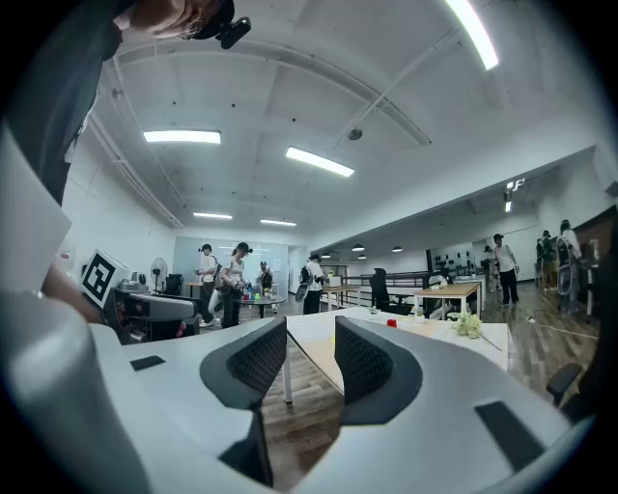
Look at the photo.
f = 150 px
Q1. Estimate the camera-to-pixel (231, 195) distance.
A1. about 4.56 meters

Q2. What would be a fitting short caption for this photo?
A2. Gripper's view of a busy workspace

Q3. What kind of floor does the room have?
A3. Wood-look plank flooring

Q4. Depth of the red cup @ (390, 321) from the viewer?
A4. about 0.65 meters

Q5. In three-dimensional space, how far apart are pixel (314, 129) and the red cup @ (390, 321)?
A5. about 3.12 meters

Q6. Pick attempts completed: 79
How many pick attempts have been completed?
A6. 79 pick attempts have been completed.

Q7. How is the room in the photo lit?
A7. It is lit by bright, white light fixtures on the ceiling.

